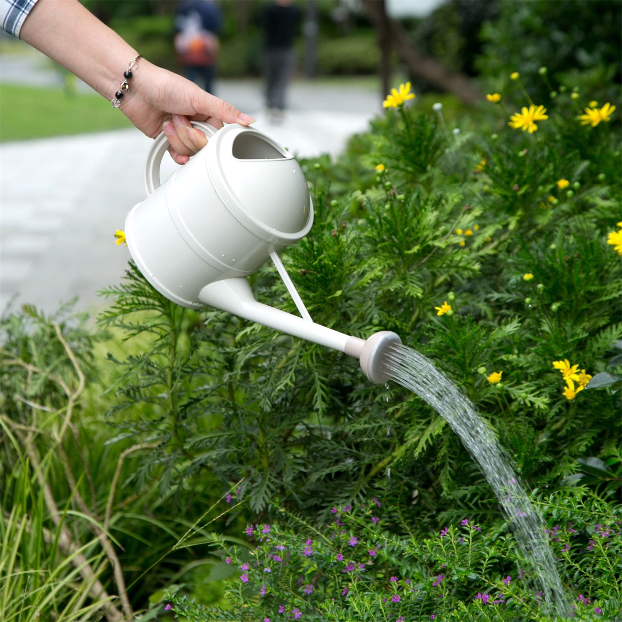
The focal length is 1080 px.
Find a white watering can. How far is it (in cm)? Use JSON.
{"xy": [233, 233], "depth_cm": 103.7}
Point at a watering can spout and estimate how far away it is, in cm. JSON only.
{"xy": [301, 327], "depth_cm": 103.4}
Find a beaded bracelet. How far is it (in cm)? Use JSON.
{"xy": [124, 83], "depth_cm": 116.3}
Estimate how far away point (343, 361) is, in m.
1.206
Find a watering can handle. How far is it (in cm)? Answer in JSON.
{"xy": [161, 152], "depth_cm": 115.2}
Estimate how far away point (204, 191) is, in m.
1.035
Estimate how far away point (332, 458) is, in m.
1.191
